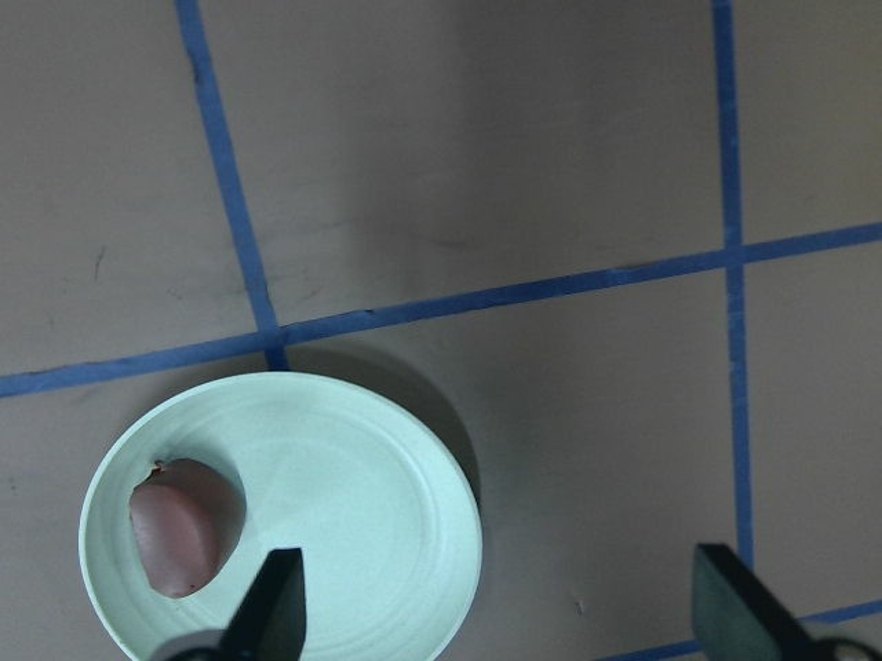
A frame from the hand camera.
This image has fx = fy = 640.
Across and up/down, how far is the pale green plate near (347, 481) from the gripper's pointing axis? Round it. Left by 0.06 meters, then down by 0.04 meters.
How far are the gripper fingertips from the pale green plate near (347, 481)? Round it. 0.19 meters.
